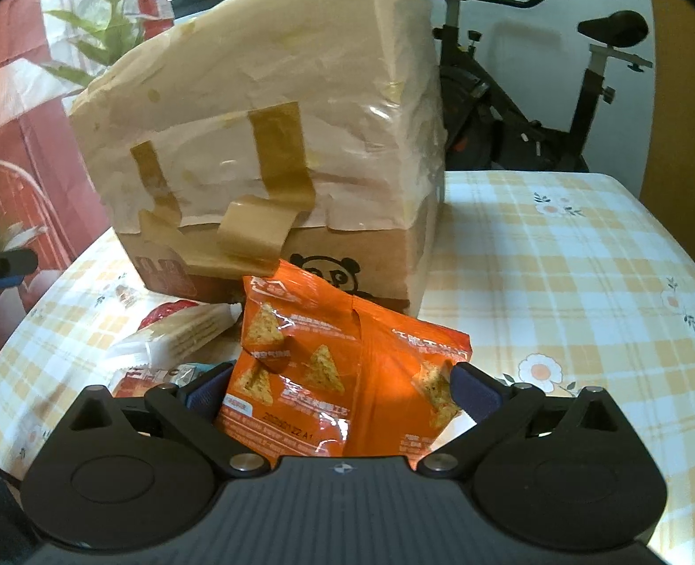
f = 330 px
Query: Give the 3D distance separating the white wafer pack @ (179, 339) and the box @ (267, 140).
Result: Approximately 12.4 cm.
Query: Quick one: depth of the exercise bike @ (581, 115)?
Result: Approximately 70.5 cm.
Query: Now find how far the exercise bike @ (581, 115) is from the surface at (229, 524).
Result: Approximately 111.6 cm.
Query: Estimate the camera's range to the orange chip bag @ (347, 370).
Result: Approximately 11.5 cm.
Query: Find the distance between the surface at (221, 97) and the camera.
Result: Approximately 13.8 cm.
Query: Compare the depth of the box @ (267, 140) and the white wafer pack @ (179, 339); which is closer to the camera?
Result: The box.
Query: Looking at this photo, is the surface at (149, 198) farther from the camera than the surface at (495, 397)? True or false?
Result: True.
